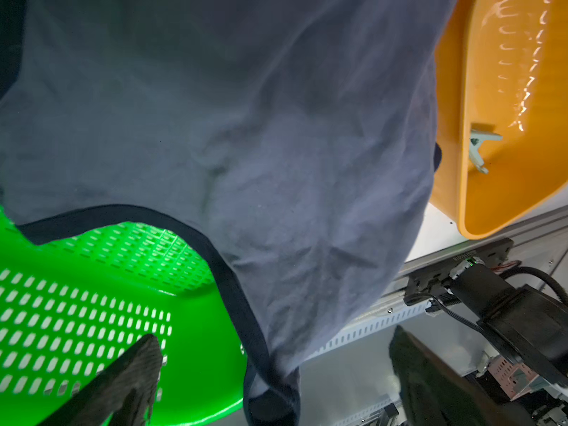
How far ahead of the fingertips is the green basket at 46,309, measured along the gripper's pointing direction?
6.2 centimetres.
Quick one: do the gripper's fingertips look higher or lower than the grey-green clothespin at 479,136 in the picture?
Lower.
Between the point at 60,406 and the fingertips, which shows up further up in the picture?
The fingertips.
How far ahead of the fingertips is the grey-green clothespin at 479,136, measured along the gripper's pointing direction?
19.2 centimetres.
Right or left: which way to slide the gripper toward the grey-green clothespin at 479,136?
Right.
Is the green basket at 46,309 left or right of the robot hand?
Left.
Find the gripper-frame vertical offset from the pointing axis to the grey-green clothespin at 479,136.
Up by 4.0 centimetres.
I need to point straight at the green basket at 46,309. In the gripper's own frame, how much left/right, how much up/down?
Left by 16.8 centimetres, down by 5.0 centimetres.
